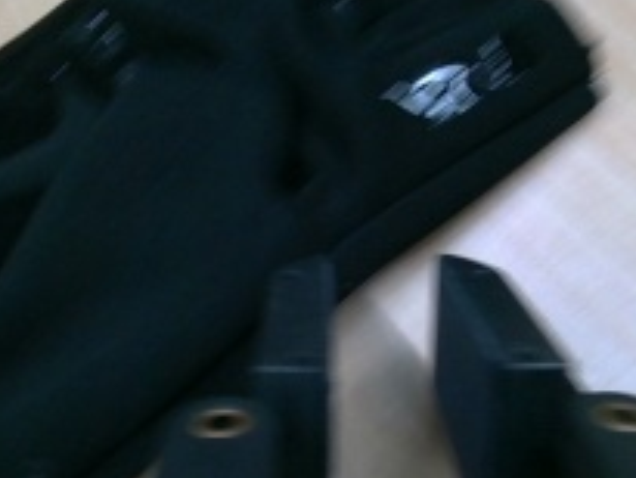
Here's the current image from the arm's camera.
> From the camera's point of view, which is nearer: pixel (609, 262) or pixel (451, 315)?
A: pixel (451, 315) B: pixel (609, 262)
A: pixel (451, 315)
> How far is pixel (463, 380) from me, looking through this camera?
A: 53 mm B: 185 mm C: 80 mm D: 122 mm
C: 80 mm
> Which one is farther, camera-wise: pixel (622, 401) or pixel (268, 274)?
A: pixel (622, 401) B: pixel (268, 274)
B: pixel (268, 274)
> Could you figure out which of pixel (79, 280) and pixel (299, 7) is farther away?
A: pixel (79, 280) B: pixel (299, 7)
B: pixel (299, 7)
